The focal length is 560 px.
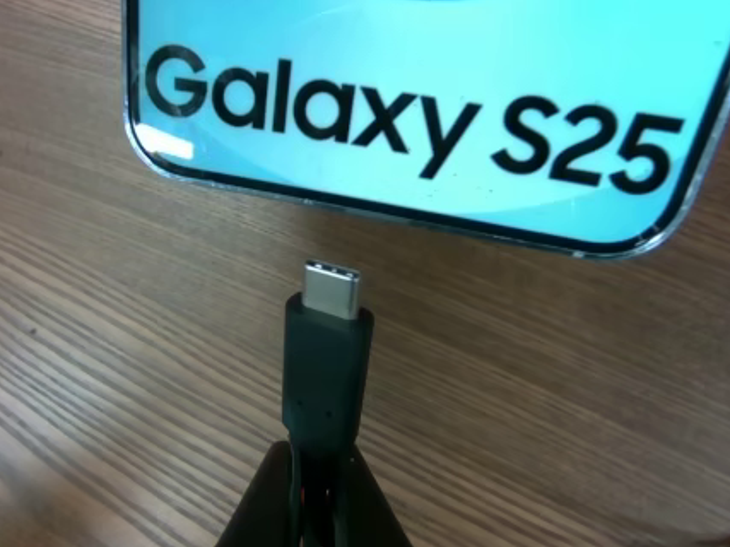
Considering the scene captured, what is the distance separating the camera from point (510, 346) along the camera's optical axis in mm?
251

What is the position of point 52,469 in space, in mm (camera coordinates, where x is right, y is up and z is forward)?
(-174, -109, 293)

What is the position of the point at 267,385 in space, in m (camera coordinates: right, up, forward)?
(-0.049, -0.055, 0.272)

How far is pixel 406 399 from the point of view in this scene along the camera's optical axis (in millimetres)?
259

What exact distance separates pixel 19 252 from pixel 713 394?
0.349 metres

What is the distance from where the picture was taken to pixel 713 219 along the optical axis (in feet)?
0.780

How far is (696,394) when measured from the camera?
0.781 ft

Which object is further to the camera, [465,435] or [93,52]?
[93,52]

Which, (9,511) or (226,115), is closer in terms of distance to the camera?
(226,115)

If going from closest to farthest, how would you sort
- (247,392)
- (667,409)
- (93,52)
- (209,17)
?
1. (209,17)
2. (667,409)
3. (247,392)
4. (93,52)

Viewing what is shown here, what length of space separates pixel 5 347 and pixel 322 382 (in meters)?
0.296

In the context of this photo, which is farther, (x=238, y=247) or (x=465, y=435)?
(x=238, y=247)

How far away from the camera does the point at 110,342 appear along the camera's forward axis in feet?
0.944

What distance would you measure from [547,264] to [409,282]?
61mm

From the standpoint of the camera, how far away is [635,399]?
242 mm

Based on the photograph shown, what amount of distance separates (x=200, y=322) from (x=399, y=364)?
103 millimetres

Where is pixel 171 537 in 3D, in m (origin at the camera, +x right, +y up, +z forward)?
(-0.100, -0.137, 0.280)

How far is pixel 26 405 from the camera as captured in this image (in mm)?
297

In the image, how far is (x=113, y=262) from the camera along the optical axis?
28.9 cm

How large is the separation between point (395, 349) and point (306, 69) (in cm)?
20.9

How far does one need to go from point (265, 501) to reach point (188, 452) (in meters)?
0.232

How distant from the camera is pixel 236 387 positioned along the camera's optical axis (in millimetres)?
274

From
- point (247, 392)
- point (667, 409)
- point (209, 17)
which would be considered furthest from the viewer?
point (247, 392)
